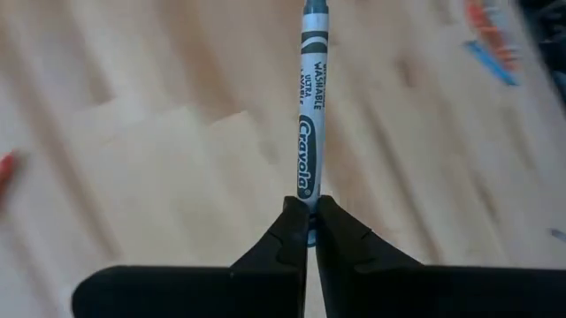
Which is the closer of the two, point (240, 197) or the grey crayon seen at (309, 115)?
The grey crayon seen at (309, 115)

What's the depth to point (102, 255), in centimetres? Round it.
20 centimetres

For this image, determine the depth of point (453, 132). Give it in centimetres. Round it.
34 centimetres

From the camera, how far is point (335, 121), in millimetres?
283 millimetres

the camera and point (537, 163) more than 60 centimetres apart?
No

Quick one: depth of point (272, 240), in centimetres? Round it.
7 centimetres

